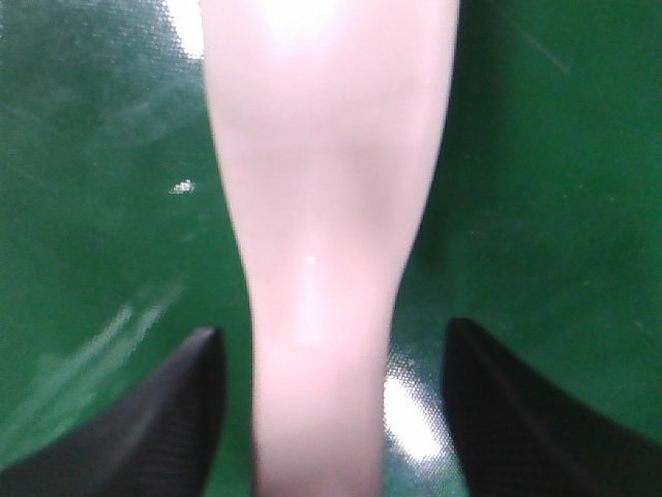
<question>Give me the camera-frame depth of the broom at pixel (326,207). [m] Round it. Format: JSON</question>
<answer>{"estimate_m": 0.09}</answer>
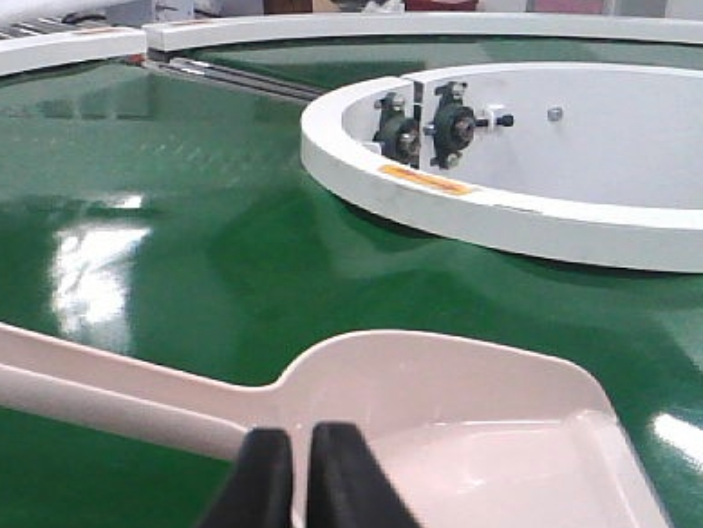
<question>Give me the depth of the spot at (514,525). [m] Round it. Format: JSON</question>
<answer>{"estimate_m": 0.36}</answer>
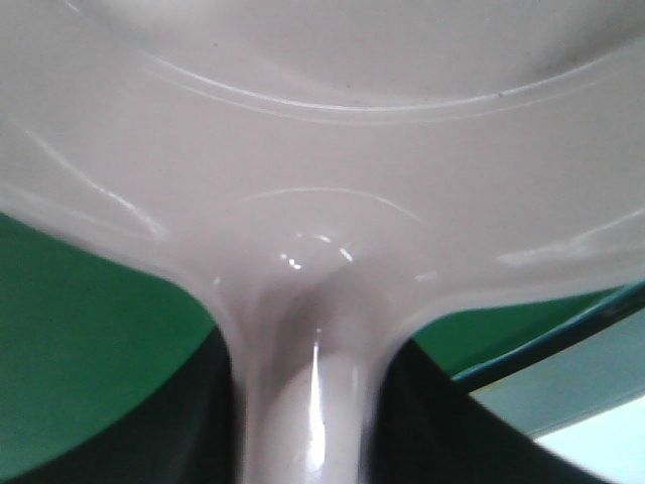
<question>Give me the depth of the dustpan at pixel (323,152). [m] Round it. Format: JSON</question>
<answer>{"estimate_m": 0.12}</answer>
